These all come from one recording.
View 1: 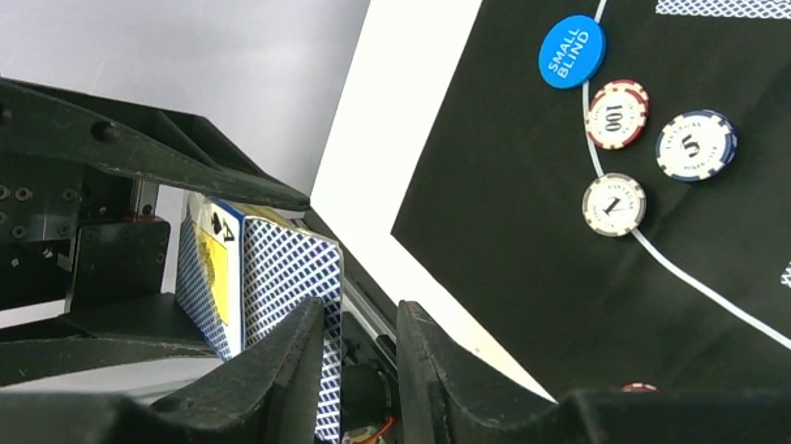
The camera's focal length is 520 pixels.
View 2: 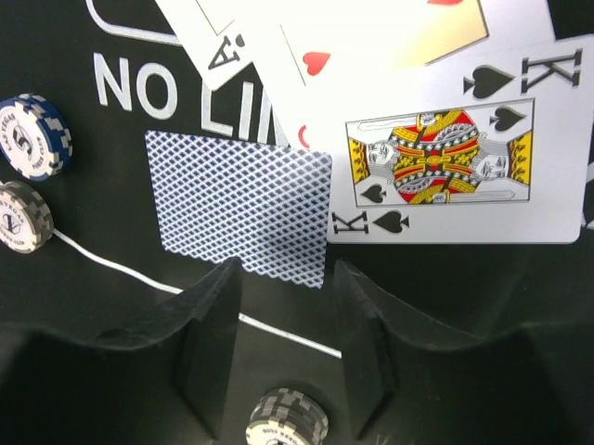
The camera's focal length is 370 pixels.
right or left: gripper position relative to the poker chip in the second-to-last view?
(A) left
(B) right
(A)
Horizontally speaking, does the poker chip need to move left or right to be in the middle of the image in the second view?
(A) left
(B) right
(B)
